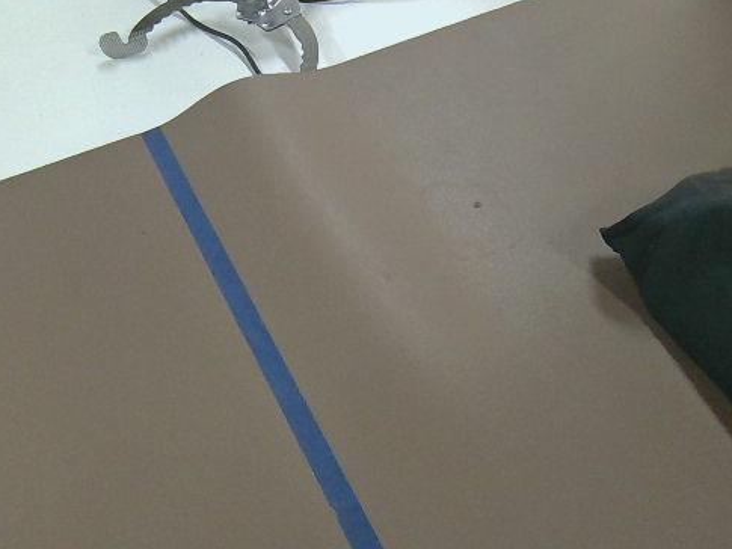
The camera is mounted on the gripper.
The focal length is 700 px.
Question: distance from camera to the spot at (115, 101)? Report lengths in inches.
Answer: About 20.2 inches from the camera.

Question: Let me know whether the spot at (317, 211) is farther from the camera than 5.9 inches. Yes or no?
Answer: Yes

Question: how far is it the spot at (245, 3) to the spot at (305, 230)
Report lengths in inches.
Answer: Around 11.4 inches, point to point.

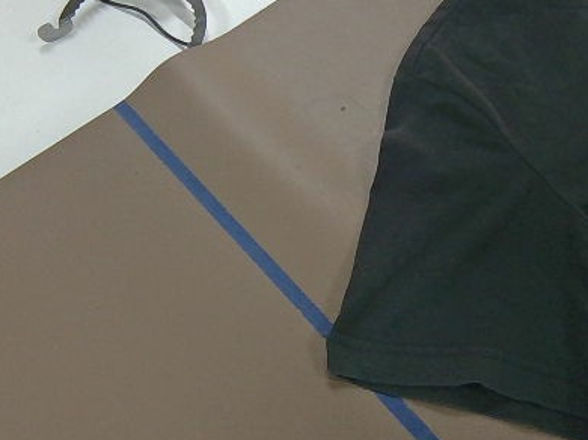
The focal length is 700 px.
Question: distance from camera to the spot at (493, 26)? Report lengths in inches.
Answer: About 21.0 inches from the camera.

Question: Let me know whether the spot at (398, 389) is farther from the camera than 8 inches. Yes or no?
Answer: Yes

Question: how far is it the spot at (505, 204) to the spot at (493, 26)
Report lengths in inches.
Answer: Around 6.1 inches, point to point.

